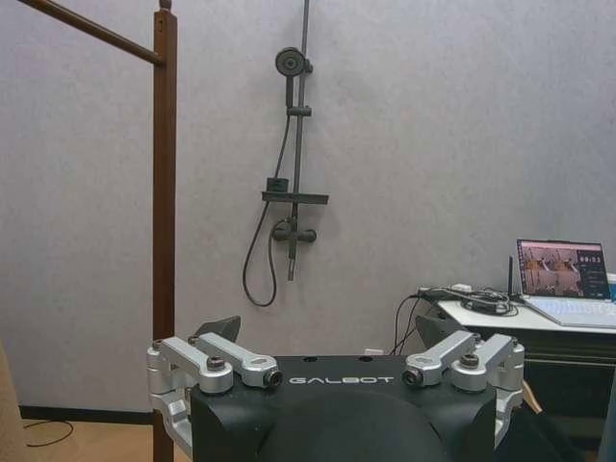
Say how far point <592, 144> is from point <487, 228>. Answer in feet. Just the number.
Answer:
1.9
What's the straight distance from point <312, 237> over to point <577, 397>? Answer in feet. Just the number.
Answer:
3.6
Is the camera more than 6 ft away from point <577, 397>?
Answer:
no
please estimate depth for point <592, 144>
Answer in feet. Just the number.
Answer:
5.4
